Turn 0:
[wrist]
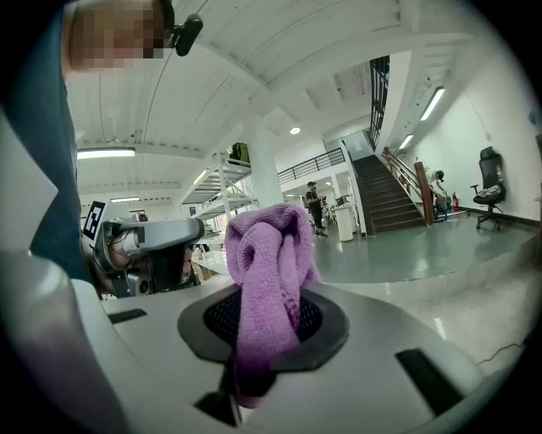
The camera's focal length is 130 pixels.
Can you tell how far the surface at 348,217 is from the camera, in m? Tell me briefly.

It's 2.51 m away.

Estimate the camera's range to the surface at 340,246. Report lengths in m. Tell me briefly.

About 2.35 m.

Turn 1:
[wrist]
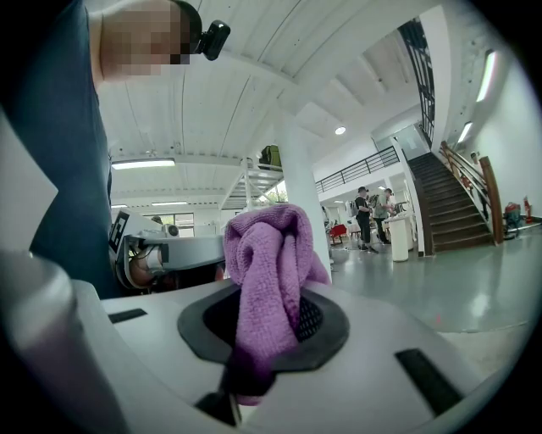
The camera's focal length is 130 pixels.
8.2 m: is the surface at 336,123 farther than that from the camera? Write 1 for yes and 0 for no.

0

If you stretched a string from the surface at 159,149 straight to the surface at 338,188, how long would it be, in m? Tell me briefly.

roughly 7.74 m

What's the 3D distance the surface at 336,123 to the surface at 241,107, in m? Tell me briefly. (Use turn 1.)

~6.03 m

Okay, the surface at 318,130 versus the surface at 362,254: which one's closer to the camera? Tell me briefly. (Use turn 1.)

Should be the surface at 362,254.

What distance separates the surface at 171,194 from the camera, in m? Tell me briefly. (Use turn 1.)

Its depth is about 3.70 m.

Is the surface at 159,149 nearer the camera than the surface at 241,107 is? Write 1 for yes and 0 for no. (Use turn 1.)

0

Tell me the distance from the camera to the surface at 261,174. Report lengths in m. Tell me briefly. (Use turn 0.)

About 1.54 m from the camera.

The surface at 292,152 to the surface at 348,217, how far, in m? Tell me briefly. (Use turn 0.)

~6.64 m

